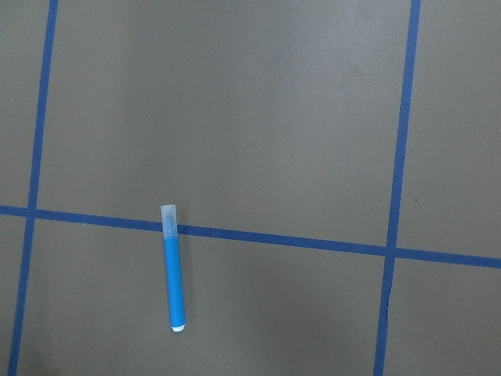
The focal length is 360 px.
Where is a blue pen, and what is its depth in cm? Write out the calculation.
Position in the image: (169, 225)
Edges: (167, 205), (178, 330)
Apparent size = √((178 - 167)² + (330 - 205)²) = 125 px
Actual size ≈ 13.1 cm
Distance from the camera = focal length · actual size / apparent size = 360 · 13.1 / 125 = 37.7 cm
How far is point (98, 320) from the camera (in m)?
0.39
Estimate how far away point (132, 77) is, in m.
0.40
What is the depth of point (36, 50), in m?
0.41
